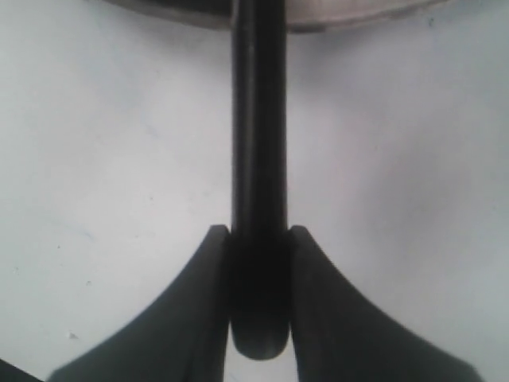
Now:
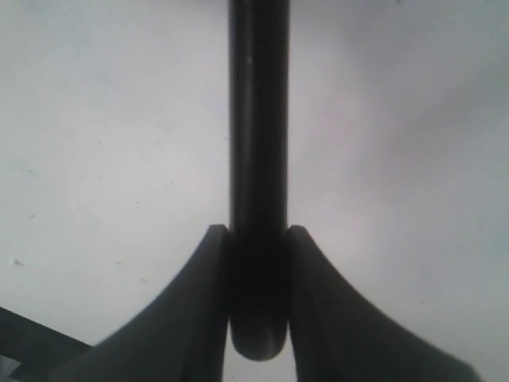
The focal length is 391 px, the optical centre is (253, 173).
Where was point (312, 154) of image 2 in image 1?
[371, 191]
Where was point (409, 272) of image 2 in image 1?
[505, 328]
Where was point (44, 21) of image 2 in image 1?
[108, 85]
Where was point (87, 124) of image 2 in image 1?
[146, 178]
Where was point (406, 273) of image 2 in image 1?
[502, 329]
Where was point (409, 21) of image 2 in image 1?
[455, 42]
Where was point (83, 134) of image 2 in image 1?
[142, 189]
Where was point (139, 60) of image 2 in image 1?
[192, 110]
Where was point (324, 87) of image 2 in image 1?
[375, 117]
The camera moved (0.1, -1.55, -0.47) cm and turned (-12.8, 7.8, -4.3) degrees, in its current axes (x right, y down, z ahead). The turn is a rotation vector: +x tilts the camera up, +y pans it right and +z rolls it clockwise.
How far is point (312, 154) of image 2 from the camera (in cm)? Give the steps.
In image 1: (371, 191)
Lens distortion: small
With the camera's turn undone = (371, 191) rotated by (12.8, -7.8, 4.3) degrees = (317, 110)
Disparity in y = 110 − 154 = -44 px
Pixels from centre = 110 − 173 = -63 px
Depth = (focal length × move down − pixels from centre × move ahead) ÷ disparity = (391 × (-1.55) − (-63) × (-0.47)) ÷ (-44) = (-606.05 − 29.61) ÷ (-44) = -635.66 ÷ (-44) = 14.4 cm
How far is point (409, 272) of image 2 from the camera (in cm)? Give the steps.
In image 1: (505, 328)
Lens distortion: small
With the camera's turn undone = (505, 328) rotated by (12.8, -7.8, 4.3) degrees = (416, 241)
Disparity in y = 241 − 272 = -31 px
Pixels from centre = 241 − 173 = 68 px
Depth = (focal length × move down − pixels from centre × move ahead) ÷ disparity = (391 × (-1.55) − 68 × (-0.47)) ÷ (-31) = (-606.05 − (-31.96)) ÷ (-31) = -574.09 ÷ (-31) = 18.5 cm
